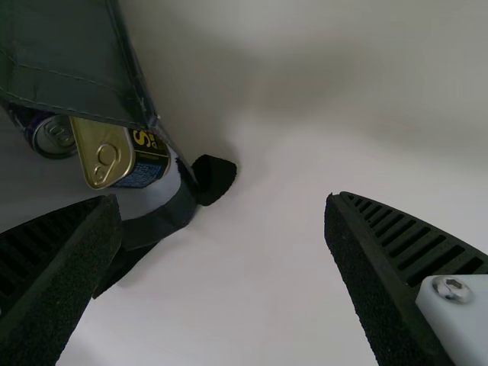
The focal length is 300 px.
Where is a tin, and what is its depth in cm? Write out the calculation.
Position in the image: (119, 156)
Edges: (78, 152), (168, 168)
Span in the image = sqrt((168 - 78)**2 + (168 - 152)**2) = 91 px
Actual span ~ 7.4 cm
Distance = focal length * actual span / span in the image = 300 * 7.4 / 91 = 24.4 cm
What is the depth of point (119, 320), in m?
0.283
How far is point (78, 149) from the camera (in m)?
0.249
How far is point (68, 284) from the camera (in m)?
0.078
